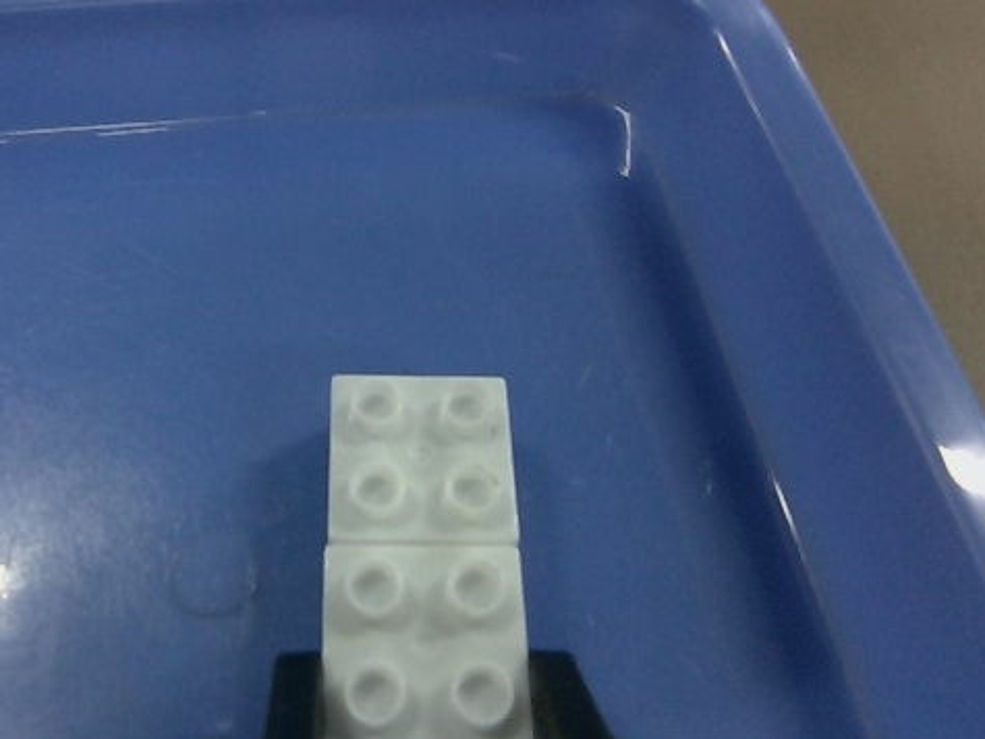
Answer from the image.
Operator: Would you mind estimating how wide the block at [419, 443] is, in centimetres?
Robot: 3.1
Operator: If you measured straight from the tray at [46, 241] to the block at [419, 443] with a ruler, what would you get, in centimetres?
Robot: 10.2
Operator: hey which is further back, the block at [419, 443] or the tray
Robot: tray
